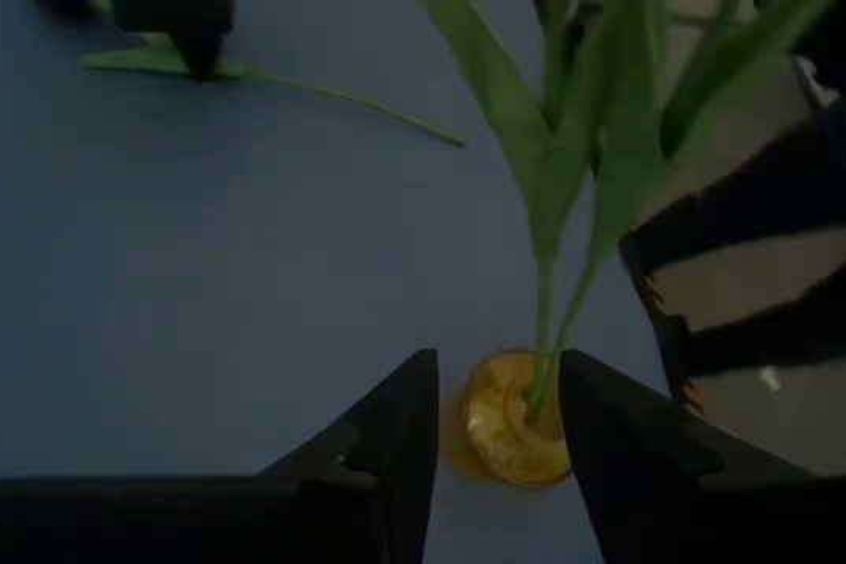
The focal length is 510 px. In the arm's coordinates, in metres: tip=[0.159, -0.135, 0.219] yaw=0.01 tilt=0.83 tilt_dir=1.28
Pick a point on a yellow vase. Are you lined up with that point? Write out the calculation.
Yellow vase: at (511, 423)
Spot straight below the gripper: (356, 467)
Gap right in the picture ≈ 0.064 m
Gap up in the picture ≈ 0.015 m
Picture right, in the arm's axes = (cos(yaw), sin(yaw)) = (cos(0.01), sin(0.01)) = (1.000, 0.010)
Picture up, in the arm's axes = (-sin(yaw), cos(yaw)) = (-0.010, 1.000)
Move = gap right × picture right + gap up × picture up = 0.064 × (1.000, 0.010) + 0.015 × (-0.010, 1.000) = (0.064, 0.016) m
Target = tip + move = (0.159, -0.135) + (0.064, 0.016) = (0.223, -0.119) m
Length of the move = √(0.064² + 0.016²) = 0.066 m
Lined up (within 0.02 m)? 0.066 ≥ 0.02, so no
